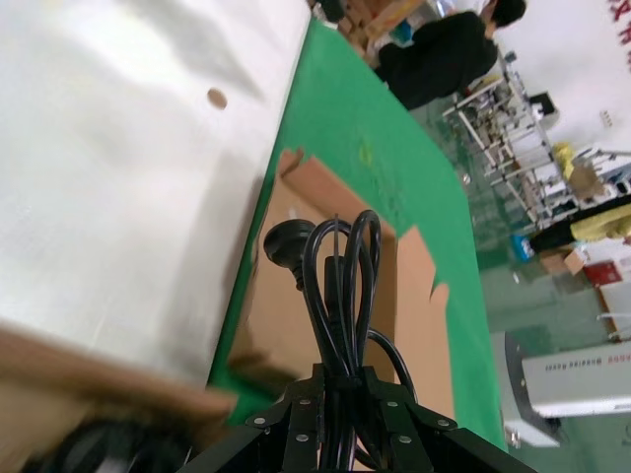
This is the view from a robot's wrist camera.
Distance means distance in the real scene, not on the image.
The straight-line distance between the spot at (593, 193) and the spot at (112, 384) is 5.6 m.
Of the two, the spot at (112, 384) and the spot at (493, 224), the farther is the spot at (493, 224).
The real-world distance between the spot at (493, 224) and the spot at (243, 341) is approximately 4.3 m.
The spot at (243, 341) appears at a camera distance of 0.3 m.
